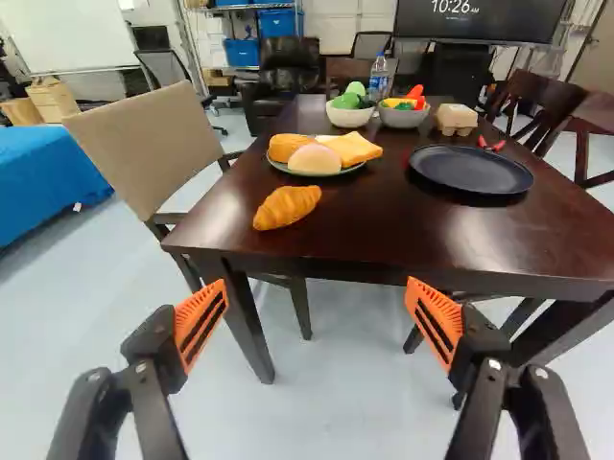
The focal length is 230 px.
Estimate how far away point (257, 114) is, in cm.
253.4
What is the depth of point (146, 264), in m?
1.294
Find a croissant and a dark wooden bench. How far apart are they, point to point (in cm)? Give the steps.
Croissant: at (286, 207), depth ≈ 36.2 cm
Dark wooden bench: at (403, 225), depth ≈ 37.8 cm
Difference across the image ≈ 19.4 cm
Depth difference = 37.8 - 36.2 = 1.6 cm
Total distance = √(difference across the image² + depth difference²) = √(19.4² + 1.6²) = 19.5 cm
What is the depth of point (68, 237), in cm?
149.3
